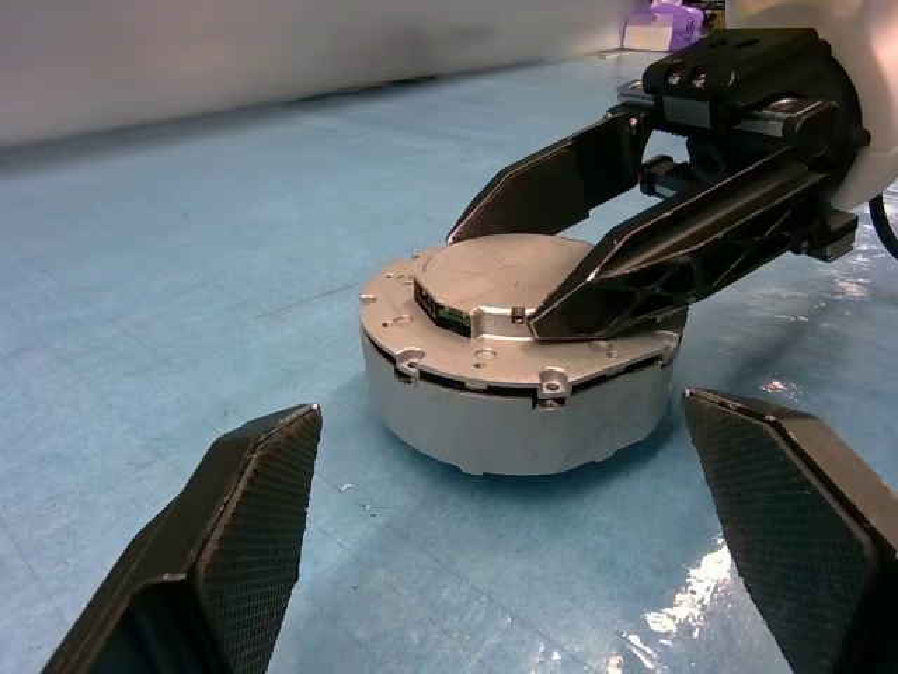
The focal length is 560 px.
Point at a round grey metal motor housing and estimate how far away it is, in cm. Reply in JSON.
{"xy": [487, 399], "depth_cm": 12.6}
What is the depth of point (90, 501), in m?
0.148
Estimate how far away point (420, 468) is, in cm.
15.6
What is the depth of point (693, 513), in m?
0.142
